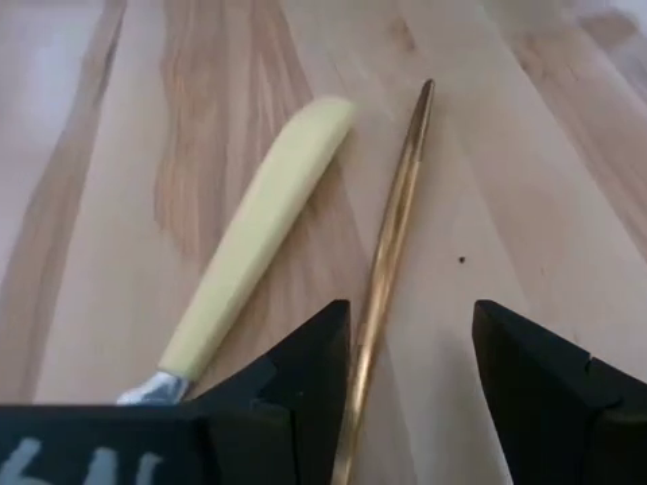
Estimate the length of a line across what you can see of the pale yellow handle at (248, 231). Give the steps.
True span ≈ 1.5 cm
Edges: (231, 221), (276, 248)
Span in the image = sqrt((276 - 231)^2 + (248 - 221)^2) = 52 px
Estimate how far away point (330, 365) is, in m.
0.08
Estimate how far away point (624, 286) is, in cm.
13.2
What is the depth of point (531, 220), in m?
0.14
